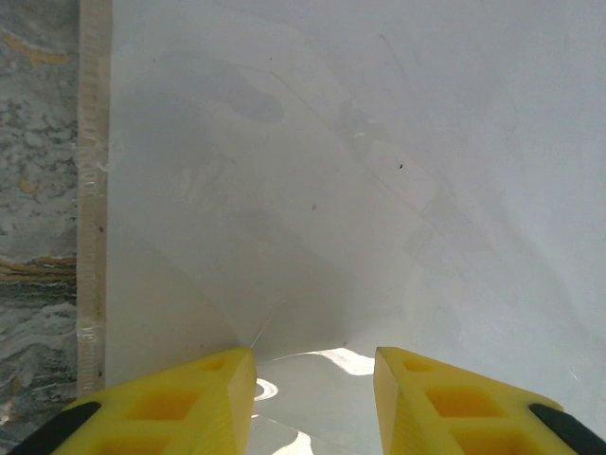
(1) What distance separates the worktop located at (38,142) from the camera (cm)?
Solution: 6.8 cm
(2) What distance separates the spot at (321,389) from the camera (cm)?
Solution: 10.0 cm
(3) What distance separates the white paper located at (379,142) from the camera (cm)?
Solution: 9.4 cm
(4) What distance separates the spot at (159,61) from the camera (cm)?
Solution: 7.2 cm
